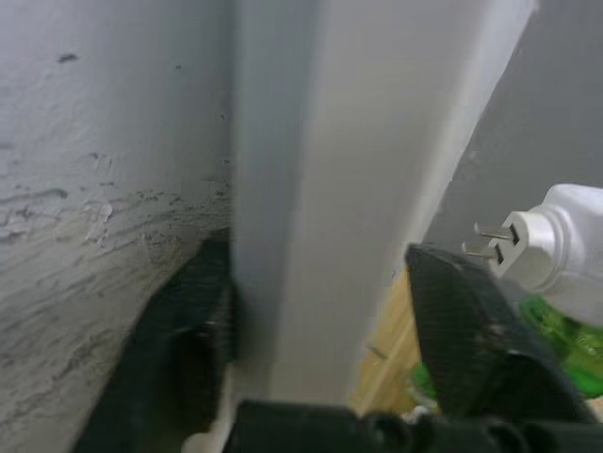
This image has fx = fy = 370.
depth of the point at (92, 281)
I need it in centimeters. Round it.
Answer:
8 cm
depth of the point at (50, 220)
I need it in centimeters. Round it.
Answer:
7 cm
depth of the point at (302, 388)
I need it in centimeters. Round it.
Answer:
9 cm
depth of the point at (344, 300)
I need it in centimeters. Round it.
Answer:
7 cm
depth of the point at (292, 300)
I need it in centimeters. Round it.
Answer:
7 cm
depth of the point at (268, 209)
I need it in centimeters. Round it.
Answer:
7 cm
